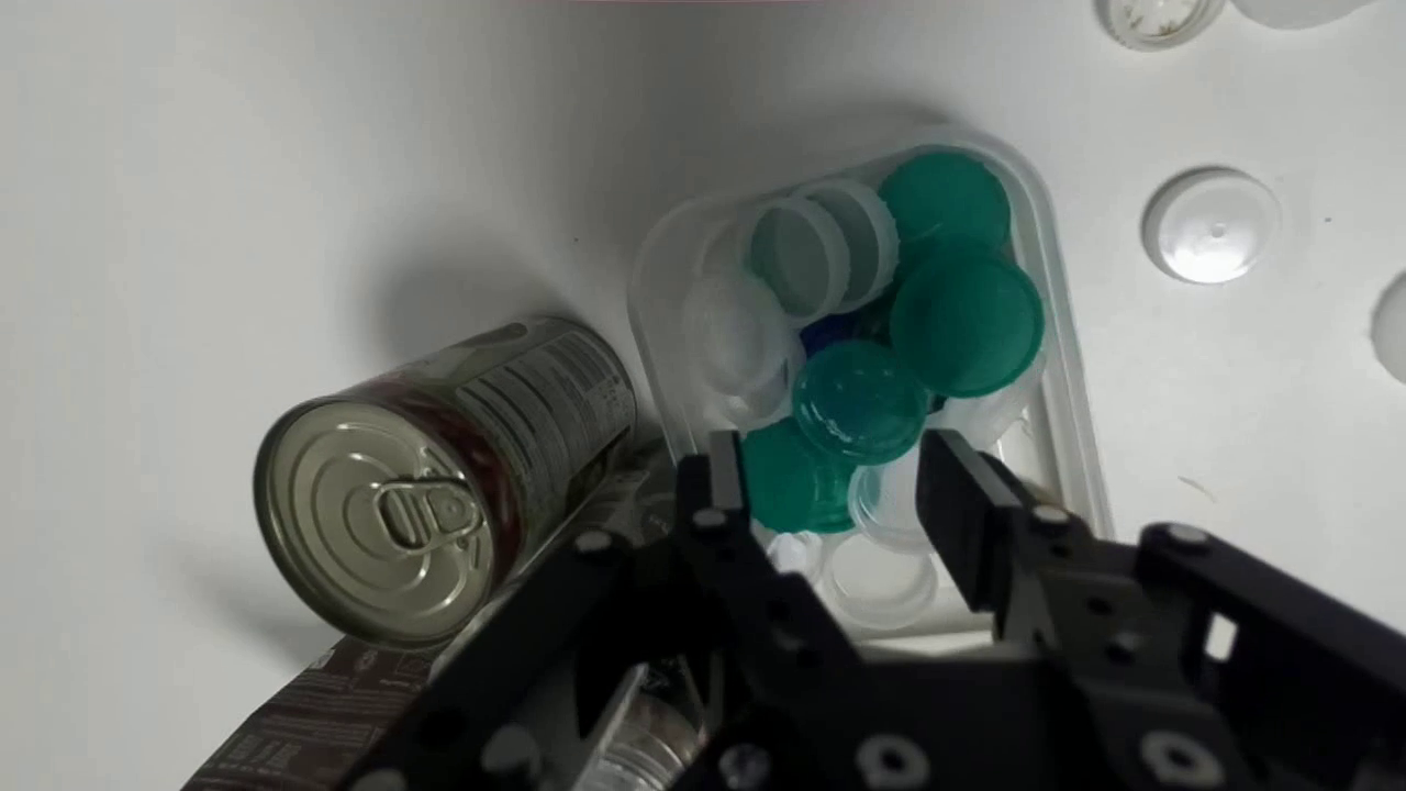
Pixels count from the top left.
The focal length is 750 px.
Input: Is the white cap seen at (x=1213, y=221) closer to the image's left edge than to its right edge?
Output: No
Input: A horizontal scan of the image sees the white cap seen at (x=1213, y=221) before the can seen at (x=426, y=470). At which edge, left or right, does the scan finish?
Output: Left
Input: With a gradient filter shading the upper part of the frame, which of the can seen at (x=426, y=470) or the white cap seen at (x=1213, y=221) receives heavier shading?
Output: The white cap
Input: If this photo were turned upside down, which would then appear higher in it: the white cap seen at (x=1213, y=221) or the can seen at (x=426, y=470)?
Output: The can
